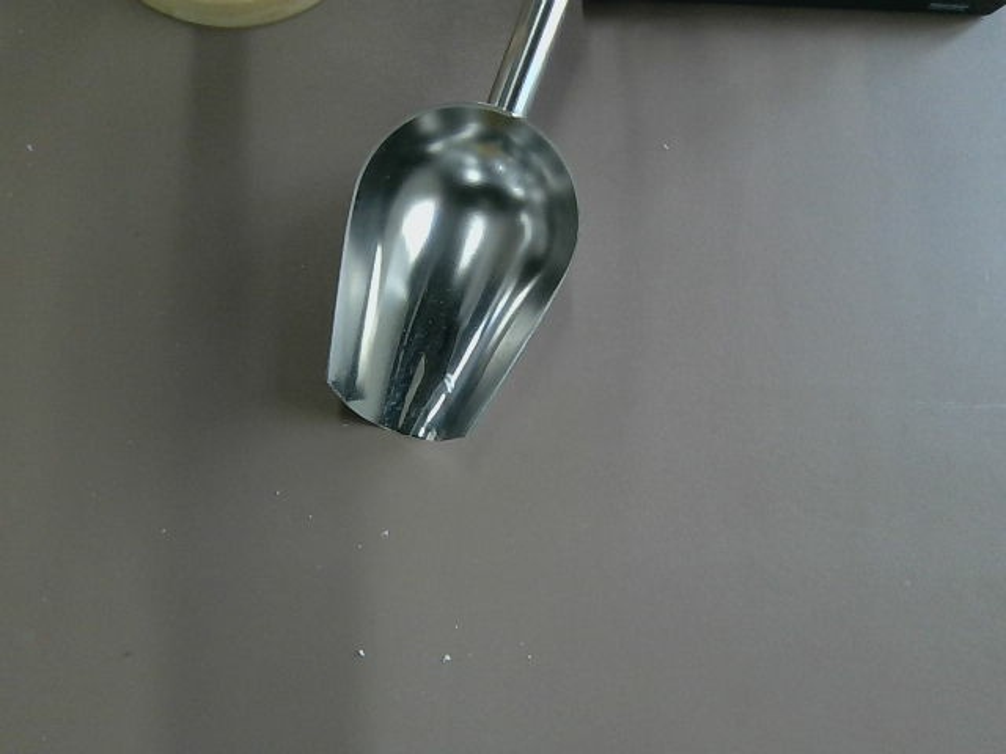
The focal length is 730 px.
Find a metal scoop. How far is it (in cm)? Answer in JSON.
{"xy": [448, 299], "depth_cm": 32.2}
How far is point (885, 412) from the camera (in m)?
0.35
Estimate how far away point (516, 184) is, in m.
0.31
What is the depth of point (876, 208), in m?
0.36
